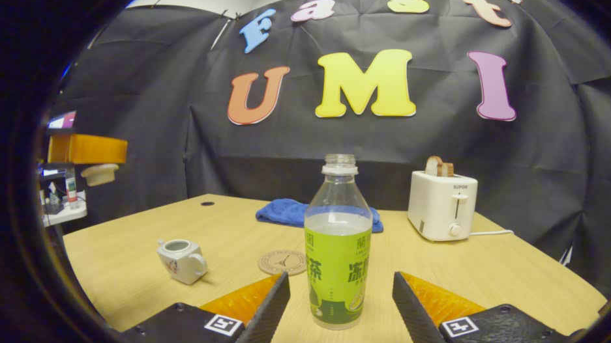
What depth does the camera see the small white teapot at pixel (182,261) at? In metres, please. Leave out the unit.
0.241
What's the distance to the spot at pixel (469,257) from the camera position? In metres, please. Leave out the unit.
0.275
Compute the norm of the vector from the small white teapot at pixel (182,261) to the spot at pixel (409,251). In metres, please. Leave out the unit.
0.408
